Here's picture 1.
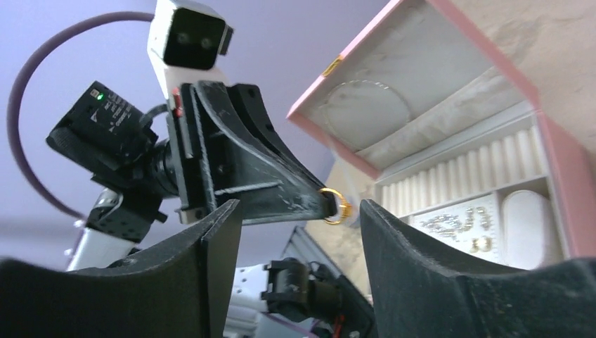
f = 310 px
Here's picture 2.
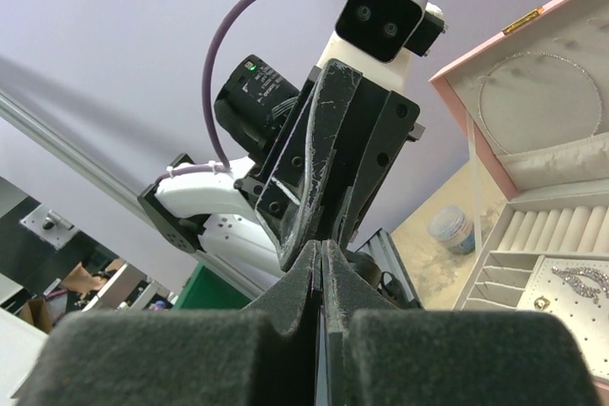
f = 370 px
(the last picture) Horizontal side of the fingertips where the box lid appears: right
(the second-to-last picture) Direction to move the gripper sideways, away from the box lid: left.
